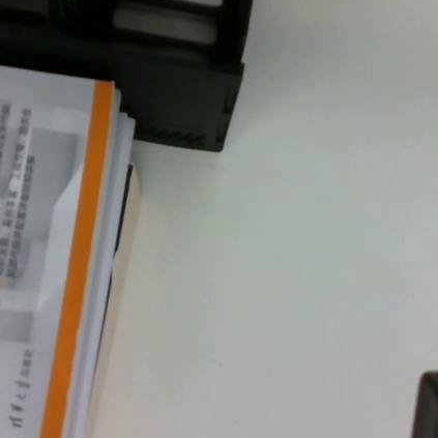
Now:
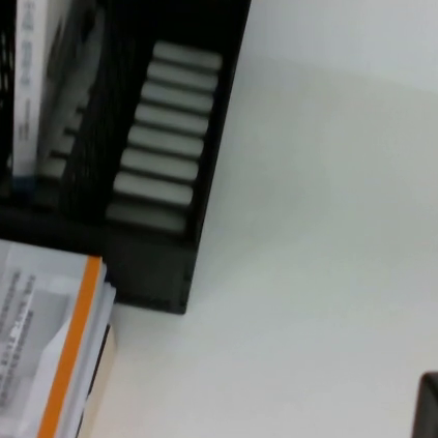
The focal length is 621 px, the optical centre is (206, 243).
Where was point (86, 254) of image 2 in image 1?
[92, 78]
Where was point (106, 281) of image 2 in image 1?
[121, 112]
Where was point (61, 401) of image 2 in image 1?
[83, 267]
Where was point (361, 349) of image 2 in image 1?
[434, 176]
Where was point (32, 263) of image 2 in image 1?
[24, 93]
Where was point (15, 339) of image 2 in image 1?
[16, 193]
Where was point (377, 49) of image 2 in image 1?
out of view
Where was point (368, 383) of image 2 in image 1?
out of view
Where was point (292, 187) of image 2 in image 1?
out of view
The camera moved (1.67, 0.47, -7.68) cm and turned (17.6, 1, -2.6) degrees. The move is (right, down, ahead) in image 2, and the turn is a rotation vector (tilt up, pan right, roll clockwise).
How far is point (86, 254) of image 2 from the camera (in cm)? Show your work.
Match in image 1: (92, 78)
Lens distortion: small
Corrected for the turn = (92, 78) rotated by (-17.6, -1, 2.6) degrees = (88, 267)
Parallax in y = 267 − 254 = 13 px
Pixels from centre = 267 − 243 = 24 px
Depth = (focal length × move down − pixels from centre × move ahead) / parallax = (621 × 0.47 − 24 × (-7.68)) / 13 = (291.87 − (-184.32)) / 13 = 476.19 / 13 = 36.6 cm
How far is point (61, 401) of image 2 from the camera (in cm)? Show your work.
Match in image 1: (83, 267)
Lens distortion: small
Corrected for the turn = (83, 267) rotated by (-17.6, -1, 2.6) degrees = (58, 461)
Parallax in y = 461 − 401 = 60 px
Pixels from centre = 461 − 243 = 218 px
Depth = (focal length × move down − pixels from centre × move ahead) / parallax = (621 × 0.47 − 218 × (-7.68)) / 60 = (291.87 − (-1674.24)) / 60 = 1966.11 / 60 = 32.8 cm
